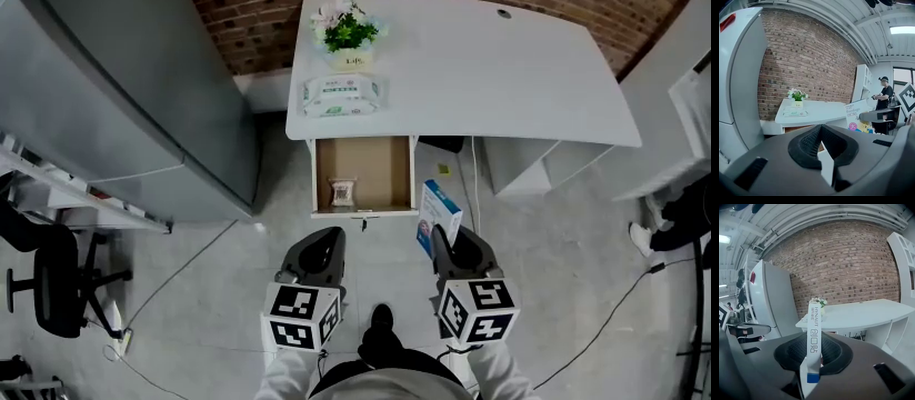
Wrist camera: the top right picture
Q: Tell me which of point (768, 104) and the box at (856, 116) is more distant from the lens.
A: point (768, 104)
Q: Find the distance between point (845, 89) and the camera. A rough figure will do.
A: about 1.41 metres
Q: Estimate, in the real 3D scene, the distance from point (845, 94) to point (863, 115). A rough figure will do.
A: about 1.44 metres
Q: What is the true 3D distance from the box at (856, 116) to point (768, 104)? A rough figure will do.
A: about 1.02 metres
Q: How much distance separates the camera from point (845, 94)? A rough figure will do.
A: about 1.45 metres
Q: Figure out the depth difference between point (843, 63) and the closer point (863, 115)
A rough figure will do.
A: about 1.04 metres
